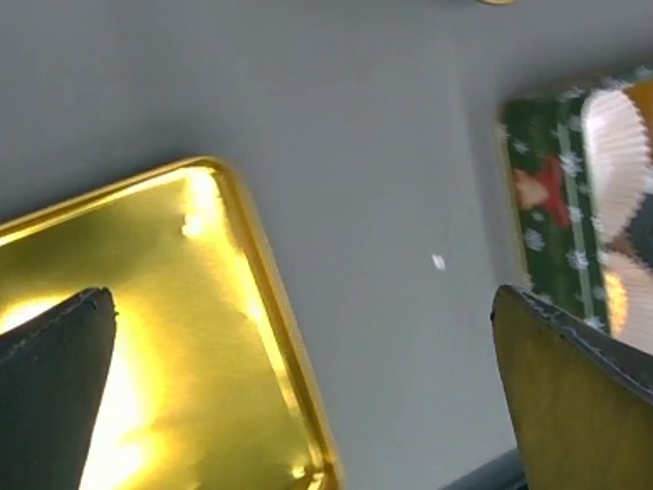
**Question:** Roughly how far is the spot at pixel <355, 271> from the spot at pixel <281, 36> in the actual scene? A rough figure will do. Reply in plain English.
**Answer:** A string stretched from the spot at pixel <355, 271> to the spot at pixel <281, 36> would measure 11 cm.

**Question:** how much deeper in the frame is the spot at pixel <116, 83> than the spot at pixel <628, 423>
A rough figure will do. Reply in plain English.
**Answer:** From the camera, the spot at pixel <116, 83> is more distant than the spot at pixel <628, 423> by 16 cm.

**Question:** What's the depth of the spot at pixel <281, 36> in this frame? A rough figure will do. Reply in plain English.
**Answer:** The camera is separated from the spot at pixel <281, 36> by 28 cm.

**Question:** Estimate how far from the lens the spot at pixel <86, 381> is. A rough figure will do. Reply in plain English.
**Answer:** The spot at pixel <86, 381> lies at roughly 13 cm from the camera.

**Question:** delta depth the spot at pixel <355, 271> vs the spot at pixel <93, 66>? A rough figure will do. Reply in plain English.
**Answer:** With the spot at pixel <93, 66> set to zero depth, the spot at pixel <355, 271> sits at 7 cm.

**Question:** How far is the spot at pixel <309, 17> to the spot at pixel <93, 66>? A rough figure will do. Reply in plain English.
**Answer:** The actual distance between the spot at pixel <309, 17> and the spot at pixel <93, 66> is close to 10 cm.

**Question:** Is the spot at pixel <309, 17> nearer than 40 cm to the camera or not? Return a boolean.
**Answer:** True

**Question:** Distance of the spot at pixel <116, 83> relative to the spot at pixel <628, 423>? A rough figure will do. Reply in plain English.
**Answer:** Between the spot at pixel <628, 423> and the spot at pixel <116, 83>, the distance is 22 cm.

